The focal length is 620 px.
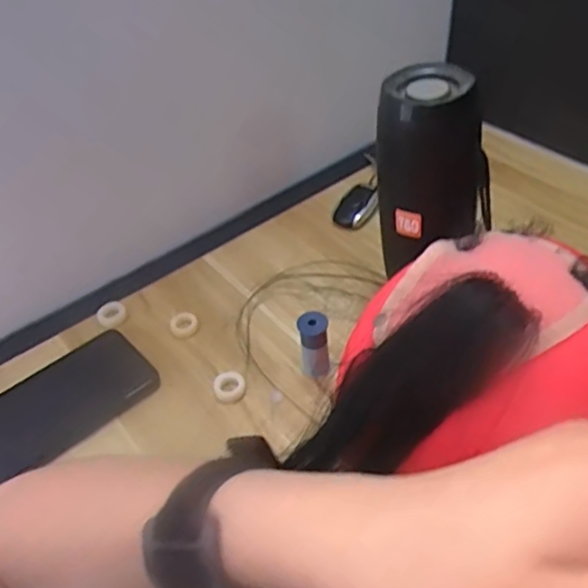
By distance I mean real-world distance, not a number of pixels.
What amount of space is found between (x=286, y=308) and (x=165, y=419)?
137 mm

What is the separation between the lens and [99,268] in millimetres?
520

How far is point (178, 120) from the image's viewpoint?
41.7cm

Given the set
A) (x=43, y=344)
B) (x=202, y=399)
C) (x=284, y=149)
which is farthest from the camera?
(x=284, y=149)

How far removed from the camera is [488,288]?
12.94 inches

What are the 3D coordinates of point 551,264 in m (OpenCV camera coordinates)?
(0.145, -0.016, 0.346)

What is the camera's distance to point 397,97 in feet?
1.282

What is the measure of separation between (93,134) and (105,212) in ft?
0.357

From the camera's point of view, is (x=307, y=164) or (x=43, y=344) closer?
(x=43, y=344)

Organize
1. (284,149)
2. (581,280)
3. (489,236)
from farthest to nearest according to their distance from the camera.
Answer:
(284,149) > (489,236) > (581,280)

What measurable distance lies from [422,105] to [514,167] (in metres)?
0.182

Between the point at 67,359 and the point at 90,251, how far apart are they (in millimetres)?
89

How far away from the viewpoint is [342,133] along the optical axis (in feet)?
2.029

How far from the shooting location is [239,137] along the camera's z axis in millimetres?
508

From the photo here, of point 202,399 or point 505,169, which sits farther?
point 505,169

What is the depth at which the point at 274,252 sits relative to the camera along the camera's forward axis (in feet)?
1.833

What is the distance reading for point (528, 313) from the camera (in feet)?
1.040

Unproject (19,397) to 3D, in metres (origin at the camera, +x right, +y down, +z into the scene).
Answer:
(-0.210, 0.079, 0.473)

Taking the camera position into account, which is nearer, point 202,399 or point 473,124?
point 473,124

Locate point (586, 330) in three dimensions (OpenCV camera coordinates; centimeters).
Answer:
(15.5, 1.9, 32.6)

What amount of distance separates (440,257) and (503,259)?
0.115 feet

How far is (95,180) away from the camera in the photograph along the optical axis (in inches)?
15.47

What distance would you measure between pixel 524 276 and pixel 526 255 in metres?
0.021
